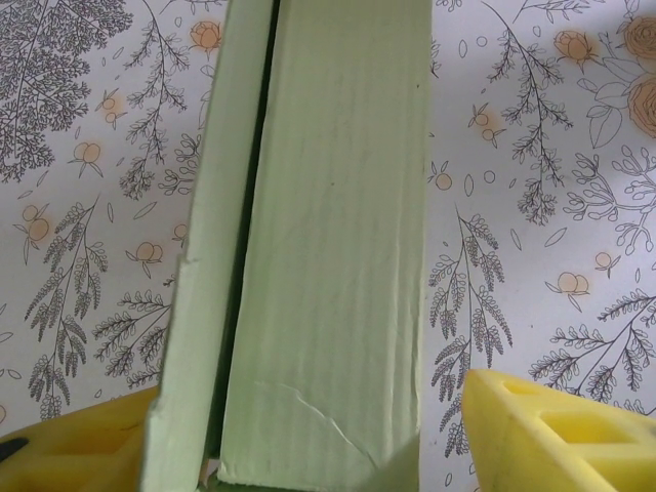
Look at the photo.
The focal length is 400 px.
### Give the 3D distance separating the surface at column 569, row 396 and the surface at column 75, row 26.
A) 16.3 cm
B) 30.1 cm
B

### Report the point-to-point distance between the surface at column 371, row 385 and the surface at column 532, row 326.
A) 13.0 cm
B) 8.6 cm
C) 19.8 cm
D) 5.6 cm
A

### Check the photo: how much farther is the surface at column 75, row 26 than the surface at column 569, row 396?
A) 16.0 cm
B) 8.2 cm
A

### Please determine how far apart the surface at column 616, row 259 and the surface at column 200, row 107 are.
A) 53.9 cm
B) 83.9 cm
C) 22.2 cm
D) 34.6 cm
C

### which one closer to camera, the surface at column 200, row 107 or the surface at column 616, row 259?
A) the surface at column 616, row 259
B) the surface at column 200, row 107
A

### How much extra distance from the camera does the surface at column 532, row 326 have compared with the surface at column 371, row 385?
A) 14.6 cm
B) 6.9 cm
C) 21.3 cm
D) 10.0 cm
D

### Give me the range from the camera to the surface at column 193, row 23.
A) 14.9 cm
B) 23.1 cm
B

